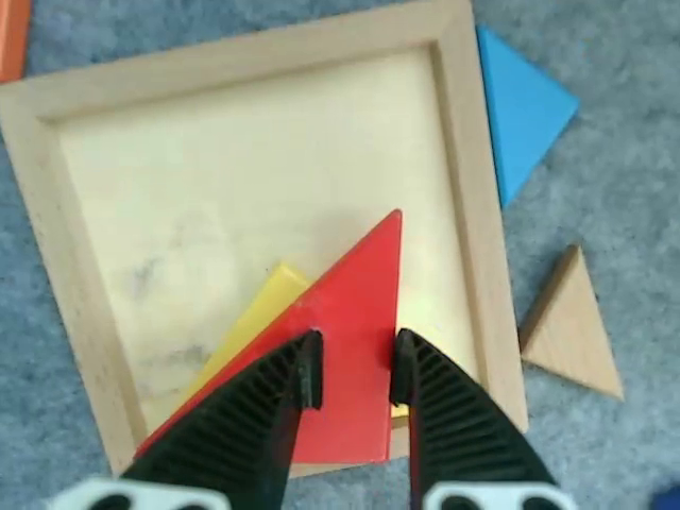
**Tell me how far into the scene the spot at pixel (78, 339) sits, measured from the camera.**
~13.1cm

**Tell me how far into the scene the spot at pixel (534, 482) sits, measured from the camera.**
~7.9cm

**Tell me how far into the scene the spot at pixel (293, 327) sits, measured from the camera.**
~12.5cm

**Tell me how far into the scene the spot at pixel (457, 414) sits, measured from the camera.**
~9.4cm

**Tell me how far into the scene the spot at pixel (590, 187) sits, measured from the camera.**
~13.8cm

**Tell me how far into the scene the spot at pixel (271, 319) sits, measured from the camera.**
~13.4cm

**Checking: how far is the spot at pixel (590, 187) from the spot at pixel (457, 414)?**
~8.3cm

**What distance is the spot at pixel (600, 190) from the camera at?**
~13.9cm

